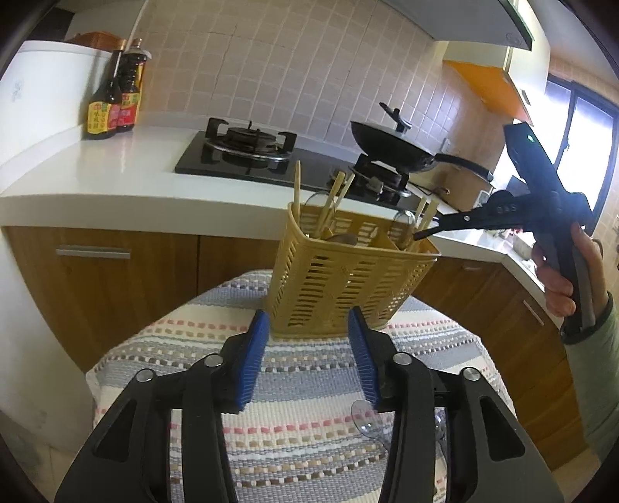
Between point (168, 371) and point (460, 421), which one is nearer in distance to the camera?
point (460, 421)

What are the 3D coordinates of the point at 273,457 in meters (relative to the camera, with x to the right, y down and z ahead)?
(-0.032, 0.185, 0.159)

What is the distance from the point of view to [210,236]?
12.06 inches

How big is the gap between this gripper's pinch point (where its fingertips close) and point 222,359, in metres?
0.062

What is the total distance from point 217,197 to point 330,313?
0.641 feet

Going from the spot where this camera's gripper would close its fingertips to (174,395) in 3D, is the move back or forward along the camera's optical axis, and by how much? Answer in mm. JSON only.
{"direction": "back", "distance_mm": 69}

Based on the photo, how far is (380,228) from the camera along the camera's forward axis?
0.976 feet

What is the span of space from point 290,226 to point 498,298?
98.2 centimetres

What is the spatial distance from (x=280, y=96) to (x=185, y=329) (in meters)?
0.782

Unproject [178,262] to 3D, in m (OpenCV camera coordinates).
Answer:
(-0.191, 0.009, 0.312)

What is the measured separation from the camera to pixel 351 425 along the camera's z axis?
0.205m

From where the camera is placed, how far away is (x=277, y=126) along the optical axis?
758 millimetres

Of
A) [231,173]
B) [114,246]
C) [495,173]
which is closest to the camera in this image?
[114,246]

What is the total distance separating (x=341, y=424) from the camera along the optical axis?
0.203 metres

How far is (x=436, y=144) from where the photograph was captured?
1.005 m

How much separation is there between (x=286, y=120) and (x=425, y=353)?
816mm

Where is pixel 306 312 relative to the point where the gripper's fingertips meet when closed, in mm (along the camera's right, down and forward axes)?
(-3, 27, 128)

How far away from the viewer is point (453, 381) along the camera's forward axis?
0.218 ft

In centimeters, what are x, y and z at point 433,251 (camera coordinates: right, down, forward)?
(15.7, -0.6, 26.9)

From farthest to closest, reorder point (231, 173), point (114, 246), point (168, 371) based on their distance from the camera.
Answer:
point (231, 173) → point (114, 246) → point (168, 371)

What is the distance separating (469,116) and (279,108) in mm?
1068

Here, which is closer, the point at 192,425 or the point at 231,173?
the point at 192,425

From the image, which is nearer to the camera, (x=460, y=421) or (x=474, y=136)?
(x=460, y=421)

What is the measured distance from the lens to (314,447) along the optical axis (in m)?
0.177

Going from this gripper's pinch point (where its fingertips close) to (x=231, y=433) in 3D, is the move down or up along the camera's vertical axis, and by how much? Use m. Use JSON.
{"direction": "down", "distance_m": 0.129}

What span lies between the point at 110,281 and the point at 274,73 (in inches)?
30.41

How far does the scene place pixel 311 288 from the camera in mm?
233
